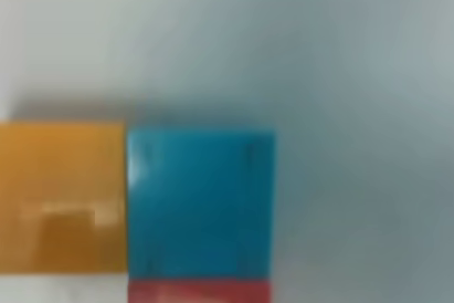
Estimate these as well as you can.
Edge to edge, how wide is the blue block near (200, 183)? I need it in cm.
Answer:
roughly 4.0 centimetres
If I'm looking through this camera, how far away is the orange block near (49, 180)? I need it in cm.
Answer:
About 18.6 centimetres from the camera.
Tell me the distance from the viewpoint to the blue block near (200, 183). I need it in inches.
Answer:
7.3 inches from the camera.
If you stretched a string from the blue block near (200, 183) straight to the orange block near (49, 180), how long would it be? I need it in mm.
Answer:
roughly 42 millimetres
